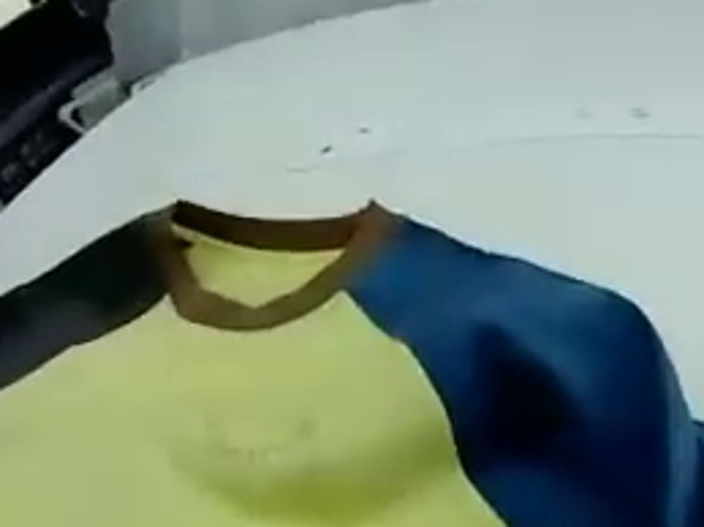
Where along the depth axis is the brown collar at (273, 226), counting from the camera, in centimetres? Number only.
32.1
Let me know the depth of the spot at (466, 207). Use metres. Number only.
0.313
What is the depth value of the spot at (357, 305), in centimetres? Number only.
25.5
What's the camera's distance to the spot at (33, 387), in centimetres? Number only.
28.6
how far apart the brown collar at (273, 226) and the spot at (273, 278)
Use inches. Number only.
1.6
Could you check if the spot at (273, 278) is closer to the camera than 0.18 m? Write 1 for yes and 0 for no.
0
